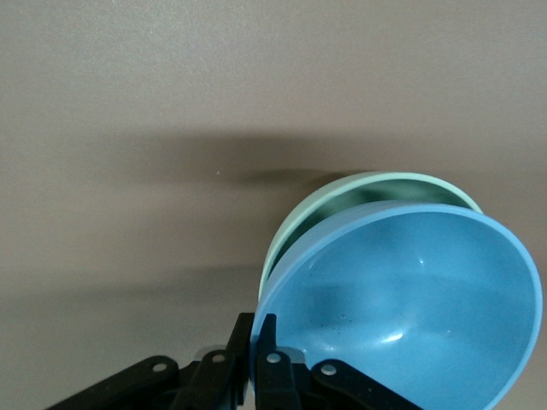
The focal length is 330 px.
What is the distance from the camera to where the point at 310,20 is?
0.175 m

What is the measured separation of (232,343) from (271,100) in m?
0.128

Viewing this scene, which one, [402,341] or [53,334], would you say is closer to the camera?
[402,341]

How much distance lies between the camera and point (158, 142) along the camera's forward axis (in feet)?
0.608

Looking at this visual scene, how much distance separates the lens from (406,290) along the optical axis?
177mm

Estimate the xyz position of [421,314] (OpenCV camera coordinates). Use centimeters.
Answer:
(7.6, 5.6, 17.3)

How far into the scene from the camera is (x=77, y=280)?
207 mm

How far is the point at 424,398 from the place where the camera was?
157 mm

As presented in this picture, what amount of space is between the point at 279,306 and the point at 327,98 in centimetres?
11.8

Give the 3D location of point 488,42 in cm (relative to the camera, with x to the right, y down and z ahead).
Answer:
(12.4, -9.7, 19.2)

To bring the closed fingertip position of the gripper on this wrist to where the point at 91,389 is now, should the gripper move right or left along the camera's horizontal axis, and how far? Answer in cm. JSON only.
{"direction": "left", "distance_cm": 4.5}

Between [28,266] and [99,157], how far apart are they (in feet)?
0.275

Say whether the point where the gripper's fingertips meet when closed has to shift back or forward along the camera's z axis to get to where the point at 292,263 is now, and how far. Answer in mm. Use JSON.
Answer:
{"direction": "back", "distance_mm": 27}

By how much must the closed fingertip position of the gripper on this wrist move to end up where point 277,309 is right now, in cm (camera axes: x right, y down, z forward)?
(1.1, -1.2, 0.0)

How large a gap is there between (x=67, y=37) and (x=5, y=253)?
5.08 inches

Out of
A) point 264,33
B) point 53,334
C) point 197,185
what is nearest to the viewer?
point 264,33

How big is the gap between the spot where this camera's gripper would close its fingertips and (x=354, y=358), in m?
0.056

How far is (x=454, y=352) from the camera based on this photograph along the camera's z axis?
0.159 metres

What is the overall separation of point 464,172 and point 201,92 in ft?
0.574

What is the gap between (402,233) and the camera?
0.167 metres

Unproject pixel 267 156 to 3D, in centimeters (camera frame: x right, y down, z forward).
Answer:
(-0.5, -3.1, 19.7)

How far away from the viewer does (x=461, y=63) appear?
0.636ft

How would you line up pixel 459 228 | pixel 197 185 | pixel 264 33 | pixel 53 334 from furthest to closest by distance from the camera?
1. pixel 53 334
2. pixel 197 185
3. pixel 264 33
4. pixel 459 228

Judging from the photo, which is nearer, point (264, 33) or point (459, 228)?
point (459, 228)

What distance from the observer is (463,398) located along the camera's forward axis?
0.148 meters

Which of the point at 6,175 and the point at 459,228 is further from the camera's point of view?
the point at 6,175

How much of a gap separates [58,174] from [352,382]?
0.596 ft
